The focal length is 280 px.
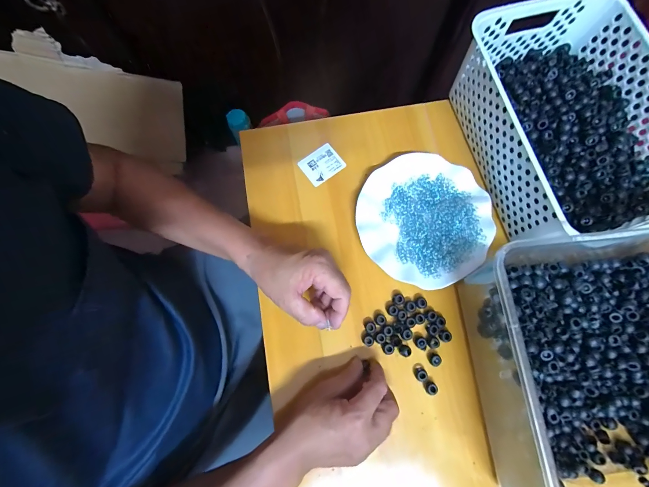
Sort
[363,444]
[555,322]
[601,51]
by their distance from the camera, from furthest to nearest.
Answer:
[601,51] > [555,322] > [363,444]

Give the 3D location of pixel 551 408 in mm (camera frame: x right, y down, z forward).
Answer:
(252, 183, 314)

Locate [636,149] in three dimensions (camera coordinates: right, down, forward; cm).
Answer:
(41.3, -12.5, 37.4)

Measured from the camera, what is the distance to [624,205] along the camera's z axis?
35.7cm

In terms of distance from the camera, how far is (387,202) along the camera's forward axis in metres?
0.409

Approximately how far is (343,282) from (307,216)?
5.56 inches

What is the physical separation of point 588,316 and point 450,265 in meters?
0.166

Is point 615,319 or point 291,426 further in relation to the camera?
point 615,319

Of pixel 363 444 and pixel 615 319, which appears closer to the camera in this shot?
pixel 363 444

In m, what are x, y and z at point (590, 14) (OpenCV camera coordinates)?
(0.356, -0.307, 0.379)

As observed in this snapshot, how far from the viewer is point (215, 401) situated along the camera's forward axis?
0.408 m

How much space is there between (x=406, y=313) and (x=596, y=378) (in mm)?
226

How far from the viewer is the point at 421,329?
37.2 centimetres

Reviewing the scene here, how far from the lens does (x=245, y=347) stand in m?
0.449

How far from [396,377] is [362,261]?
158mm

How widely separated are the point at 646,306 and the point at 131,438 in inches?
23.37

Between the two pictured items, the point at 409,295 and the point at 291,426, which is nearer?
the point at 291,426

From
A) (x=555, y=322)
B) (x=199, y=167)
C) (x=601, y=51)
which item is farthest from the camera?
(x=199, y=167)

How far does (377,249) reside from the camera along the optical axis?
0.387 metres

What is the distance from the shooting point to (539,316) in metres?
0.314

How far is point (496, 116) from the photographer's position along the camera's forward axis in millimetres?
349

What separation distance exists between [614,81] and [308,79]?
0.656 metres

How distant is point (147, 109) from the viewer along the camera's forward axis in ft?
2.129
